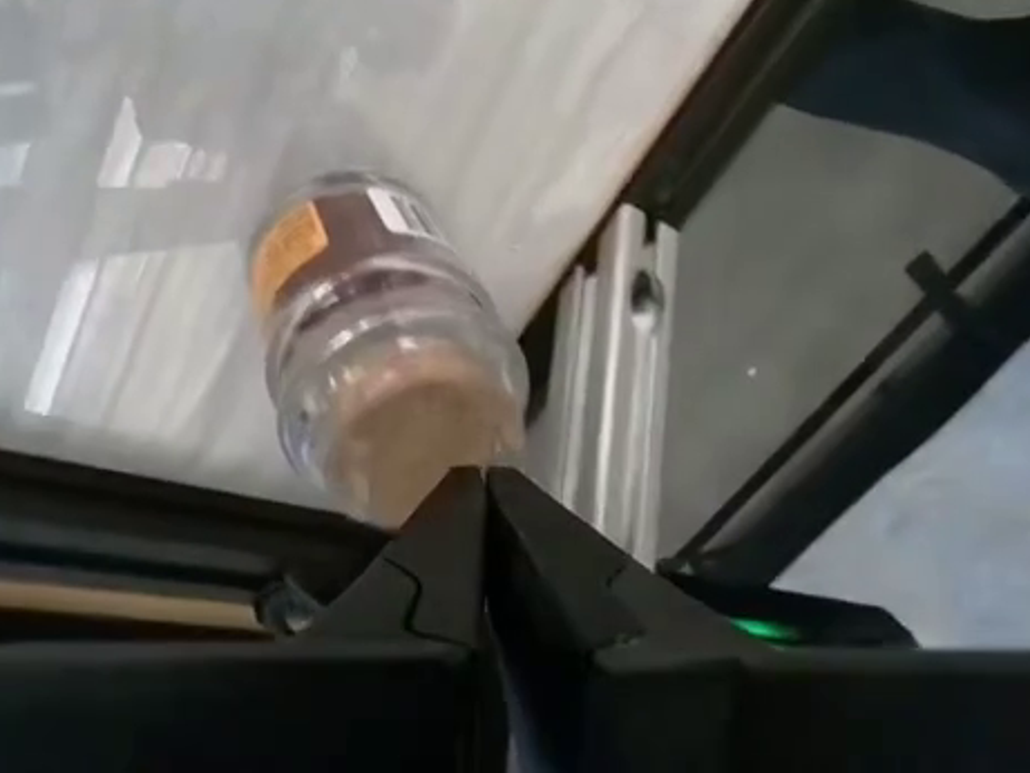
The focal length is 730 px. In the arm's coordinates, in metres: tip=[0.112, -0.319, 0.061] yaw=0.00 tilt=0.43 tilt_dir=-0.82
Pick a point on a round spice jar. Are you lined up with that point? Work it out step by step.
Round spice jar: at (372, 336)
Where the gripper would land: (374, 278)
Offset right in the image ≈ -0.013 m
Offset up in the image ≈ 0.021 m, ignoring height (the point only appears below the landing spot because of the viewpoint)
Image right, in the arm's axes = (cos(yaw), sin(yaw)) = (cos(0.00), sin(0.00)) = (1.000, 0.000)
Image up, in the arm's axes = (-sin(yaw), cos(yaw)) = (0.000, 1.000)
Move = offset right * image right + offset up * image up = -0.013 * (1.000, 0.000) + 0.021 * (0.000, 1.000) = (-0.013, 0.021) m
New position = tip + move = (0.112, -0.319) + (-0.013, 0.021) = (0.099, -0.298) m
Distance to move = sqrt((-0.013)^2 + 0.021^2) = 0.025 m
Lined up (within 0.02 m)? 0.025 >= 0.02, so no
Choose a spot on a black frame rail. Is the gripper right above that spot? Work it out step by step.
Black frame rail: at (736, 99)
Where the gripper would land: (374, 278)
Offset right in the image ≈ 0.081 m
Offset up in the image ≈ 0.034 m
Image right, in the arm's axes = (cos(yaw), sin(yaw)) = (cos(0.00), sin(0.00)) = (1.000, 0.000)
Image up, in the arm's axes = (-sin(yaw), cos(yaw)) = (0.000, 1.000)
Move = offset right * image right + offset up * image up = 0.081 * (1.000, 0.000) + 0.034 * (0.000, 1.000) = (0.081, 0.034) m
New position = tip + move = (0.112, -0.319) + (0.081, 0.034) = (0.193, -0.285) m
Distance to move = sqrt(0.081^2 + 0.034^2) = 0.088 m
Lined up (within 0.02 m)? 0.088 >= 0.02, so no
